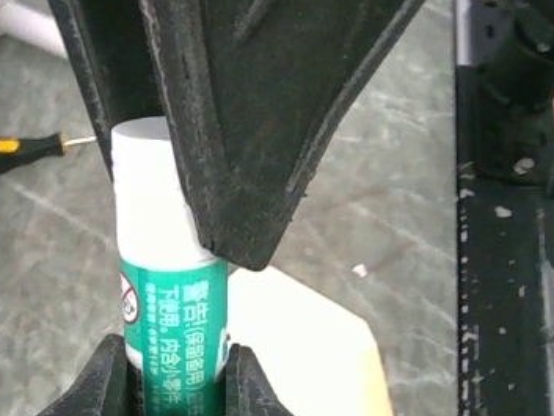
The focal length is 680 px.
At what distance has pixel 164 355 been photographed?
0.115 metres

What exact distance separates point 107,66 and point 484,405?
1.383ft

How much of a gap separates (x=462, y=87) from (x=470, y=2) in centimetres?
10.6

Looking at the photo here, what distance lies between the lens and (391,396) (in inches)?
17.99

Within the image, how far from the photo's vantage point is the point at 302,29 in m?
0.099

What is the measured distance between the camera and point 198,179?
98 millimetres

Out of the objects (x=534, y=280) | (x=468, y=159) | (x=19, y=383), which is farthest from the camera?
(x=468, y=159)

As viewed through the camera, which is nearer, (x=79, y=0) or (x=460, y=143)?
(x=79, y=0)

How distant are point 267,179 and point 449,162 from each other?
0.489 metres

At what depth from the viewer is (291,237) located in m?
0.508

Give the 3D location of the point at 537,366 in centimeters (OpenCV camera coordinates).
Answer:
(18.3, 11.3, 48.6)

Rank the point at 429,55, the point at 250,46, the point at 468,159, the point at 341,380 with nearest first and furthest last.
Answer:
1. the point at 250,46
2. the point at 341,380
3. the point at 468,159
4. the point at 429,55

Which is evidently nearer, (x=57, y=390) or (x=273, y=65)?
(x=273, y=65)

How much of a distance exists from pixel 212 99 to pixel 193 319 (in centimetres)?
3.9

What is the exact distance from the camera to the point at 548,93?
1.924 ft

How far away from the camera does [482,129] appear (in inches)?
22.87

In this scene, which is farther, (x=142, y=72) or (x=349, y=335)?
(x=349, y=335)

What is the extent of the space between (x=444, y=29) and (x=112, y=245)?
14.60 inches

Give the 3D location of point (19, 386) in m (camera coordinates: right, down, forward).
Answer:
(-0.166, 0.115, 0.416)

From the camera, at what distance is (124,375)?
0.380 ft

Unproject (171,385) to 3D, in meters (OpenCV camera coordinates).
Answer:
(-0.018, 0.030, 0.110)

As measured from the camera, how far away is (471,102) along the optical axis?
0.597 metres

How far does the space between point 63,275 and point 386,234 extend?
24.1 centimetres
